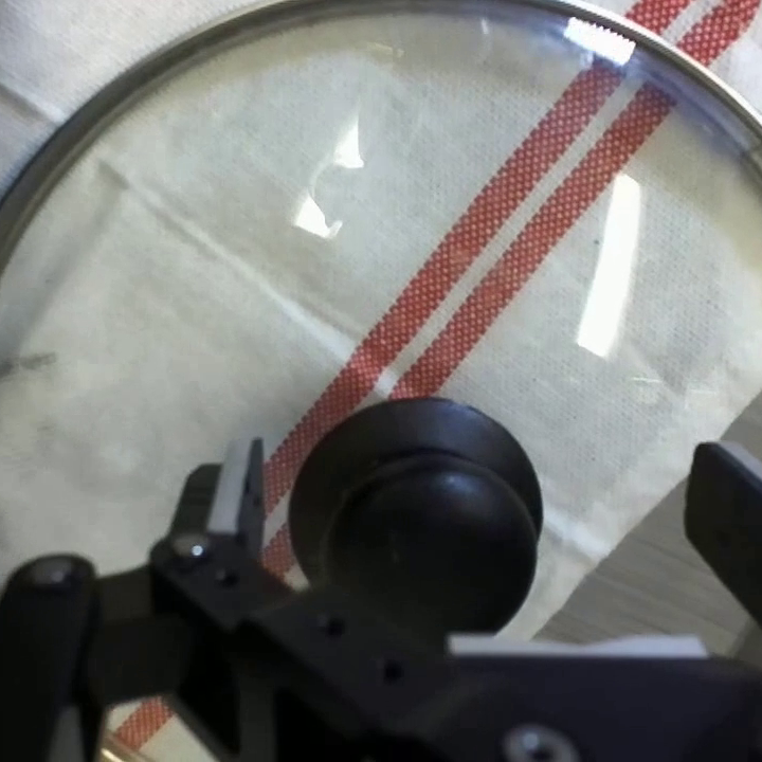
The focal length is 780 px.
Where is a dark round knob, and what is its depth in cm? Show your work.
Location: (416, 493)
Edges: (311, 454), (534, 566)
Size in the image = sqrt((534 - 311)^2 + (566 - 454)^2) = 250 px
True size ≈ 5.8 cm
Depth = focal length * true size / size in the image = 780 * 5.8 / 250 = 18.1 cm
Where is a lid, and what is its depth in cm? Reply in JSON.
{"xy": [388, 199], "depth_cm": 19.8}
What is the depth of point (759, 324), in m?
0.21
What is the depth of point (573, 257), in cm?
20.2
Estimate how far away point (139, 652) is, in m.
0.11
